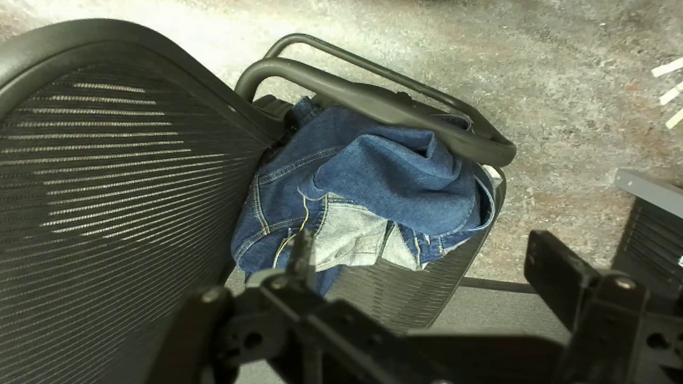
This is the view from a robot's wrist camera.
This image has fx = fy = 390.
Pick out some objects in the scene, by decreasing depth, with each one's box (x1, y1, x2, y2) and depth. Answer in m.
- blue denim jacket: [231, 98, 494, 294], 0.452 m
- black mesh office chair: [0, 20, 515, 384], 0.353 m

